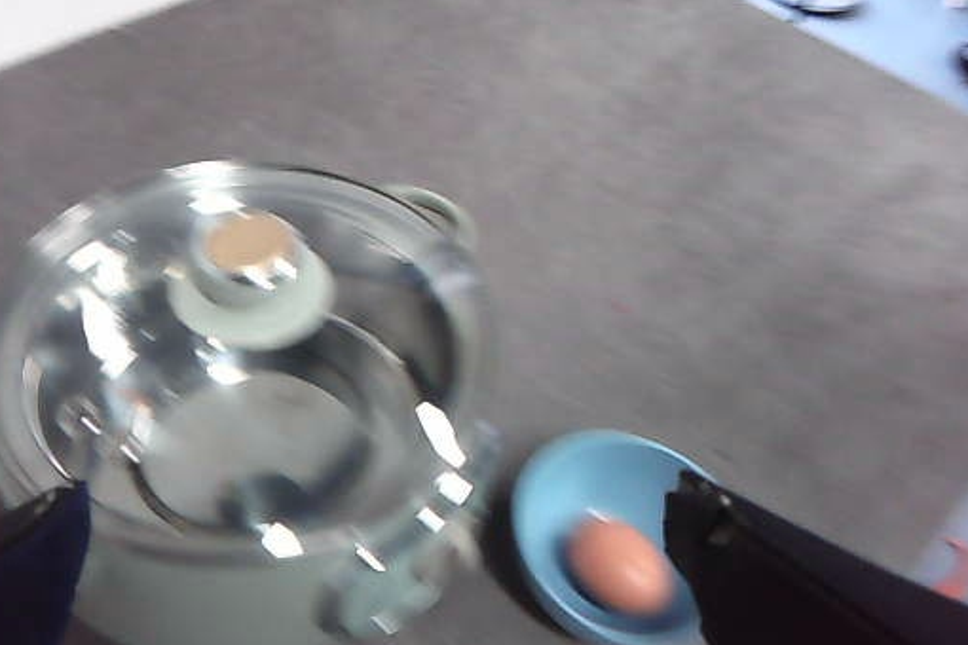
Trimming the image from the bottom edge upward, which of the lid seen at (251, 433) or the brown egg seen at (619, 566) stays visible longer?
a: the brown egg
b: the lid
b
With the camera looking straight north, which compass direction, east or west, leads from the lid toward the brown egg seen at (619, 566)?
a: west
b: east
b
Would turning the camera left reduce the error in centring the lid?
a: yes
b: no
a
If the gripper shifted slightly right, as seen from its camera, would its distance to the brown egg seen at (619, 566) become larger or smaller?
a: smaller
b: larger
a
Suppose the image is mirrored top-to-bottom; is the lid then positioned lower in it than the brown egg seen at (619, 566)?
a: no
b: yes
b
